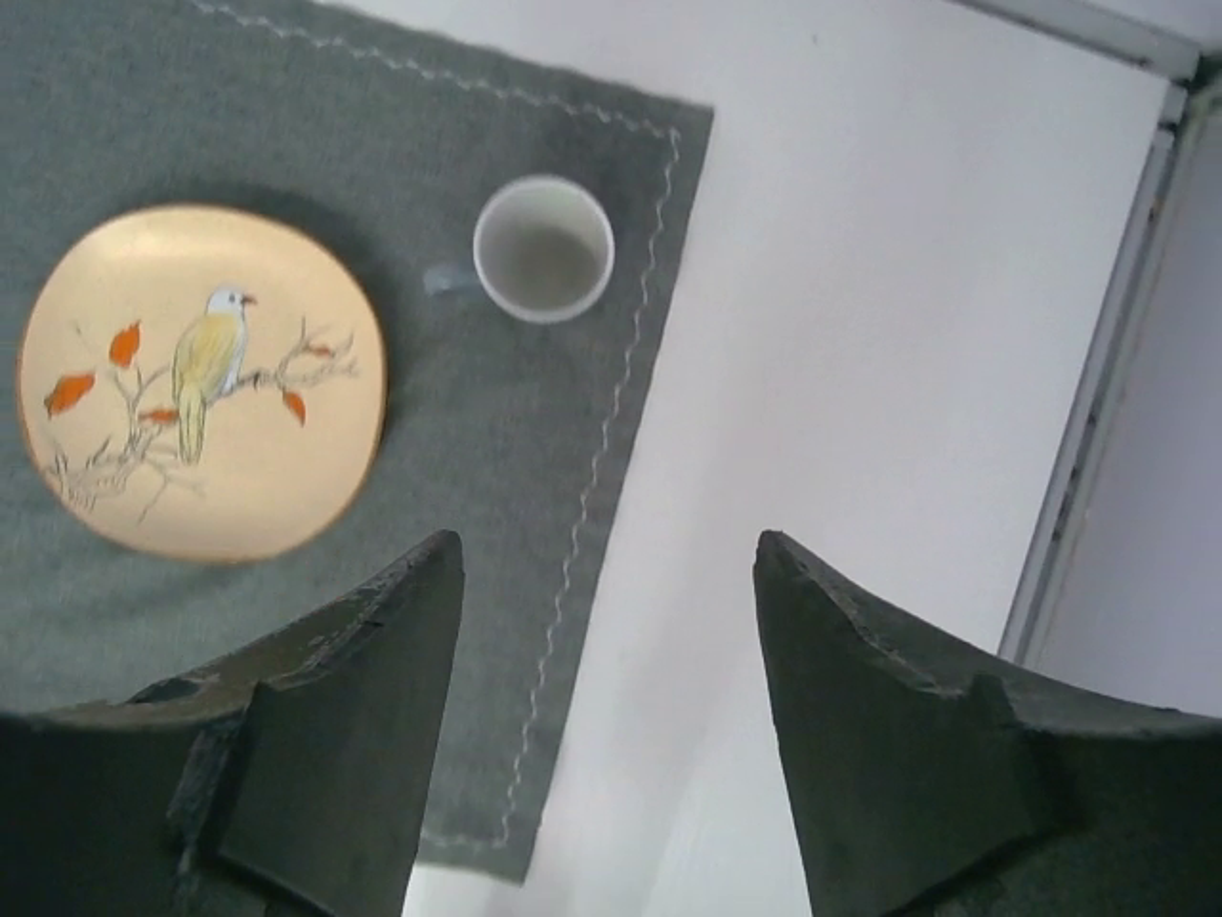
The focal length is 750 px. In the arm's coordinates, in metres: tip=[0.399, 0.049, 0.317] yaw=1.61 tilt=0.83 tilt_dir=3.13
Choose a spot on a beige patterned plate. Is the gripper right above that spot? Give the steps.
Beige patterned plate: at (201, 362)
Spot straight below the gripper: (577, 454)
Gap right in the picture ≈ -0.218 m
Gap up in the picture ≈ 0.055 m
Picture right, in the arm's axes = (cos(yaw), sin(yaw)) = (cos(1.61), sin(1.61)) = (-0.039, 0.999)
Picture up, in the arm's axes = (-sin(yaw), cos(yaw)) = (-0.999, -0.039)
Move = gap right × picture right + gap up × picture up = -0.218 × (-0.039, 0.999) + 0.055 × (-0.999, -0.039) = (-0.046, -0.220) m
Target = tip + move = (0.399, 0.049) + (-0.046, -0.220) = (0.353, -0.171) m
Distance to move = √((-0.046)² + (-0.220)²) = 0.225 m
Lined up (within 0.02 m)? 0.225 ≥ 0.02, so no
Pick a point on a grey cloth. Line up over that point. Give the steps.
Grey cloth: at (363, 132)
Spot straight below the gripper: (577, 454)
Gap right in the picture ≈ -0.127 m
Gap up in the picture ≈ 0.191 m
Picture right, in the arm's axes = (cos(yaw), sin(yaw)) = (cos(1.61), sin(1.61)) = (-0.039, 0.999)
Picture up, in the arm's axes = (-sin(yaw), cos(yaw)) = (-0.999, -0.039)
Move = gap right × picture right + gap up × picture up = -0.127 × (-0.039, 0.999) + 0.191 × (-0.999, -0.039) = (-0.186, -0.134) m
Target = tip + move = (0.399, 0.049) + (-0.186, -0.134) = (0.213, -0.085) m
Distance to move = √((-0.186)² + (-0.134)²) = 0.229 m
Lined up already (within 0.02 m)? 0.229 ≥ 0.02, so no
